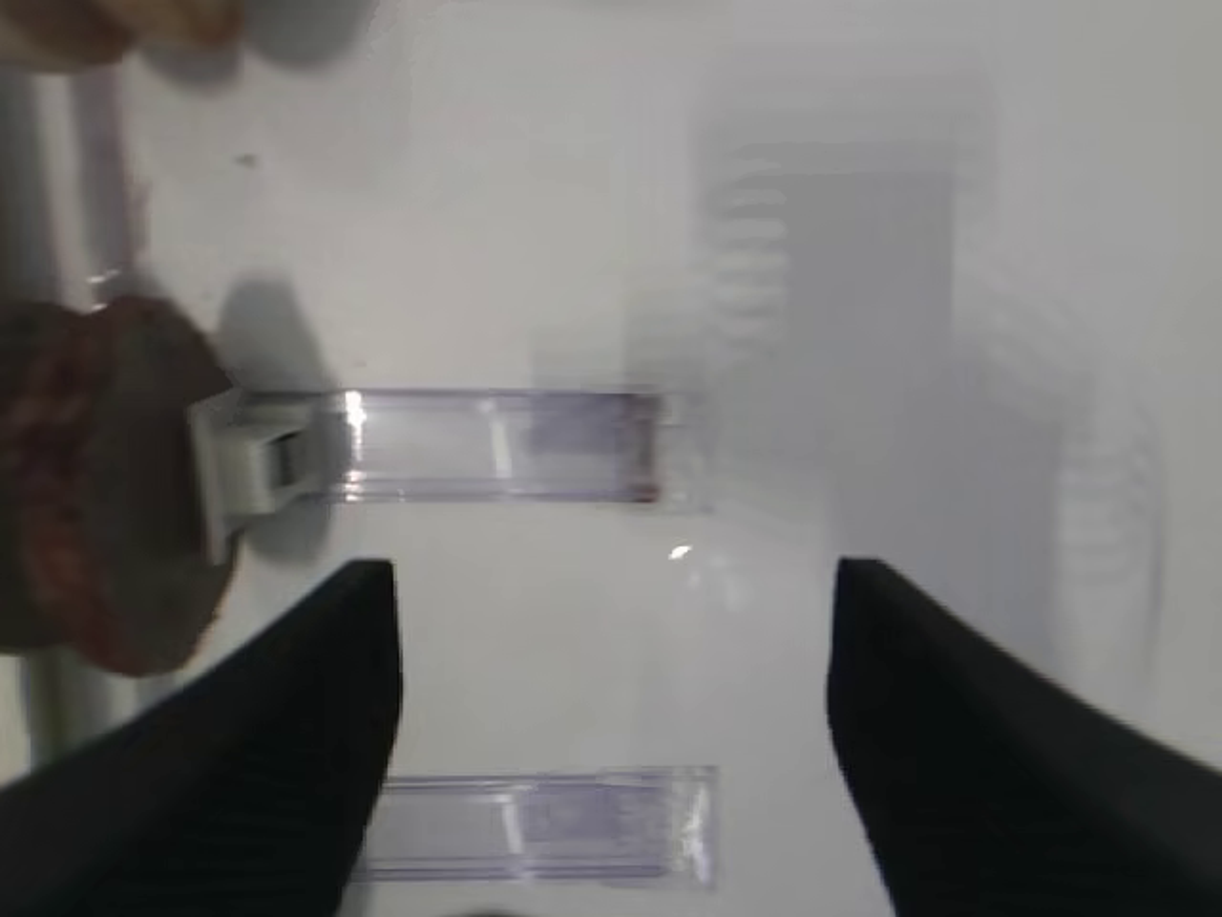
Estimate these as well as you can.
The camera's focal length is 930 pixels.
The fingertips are 16.1 cm off the tabletop.
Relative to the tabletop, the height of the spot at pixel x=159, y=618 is 6.4 cm.
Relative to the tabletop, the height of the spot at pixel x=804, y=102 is 0.0 cm.
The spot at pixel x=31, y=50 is 6.2 cm above the tabletop.
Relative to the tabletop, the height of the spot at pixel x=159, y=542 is 6.2 cm.
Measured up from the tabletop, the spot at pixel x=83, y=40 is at 5.3 cm.
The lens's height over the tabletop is 27.7 cm.
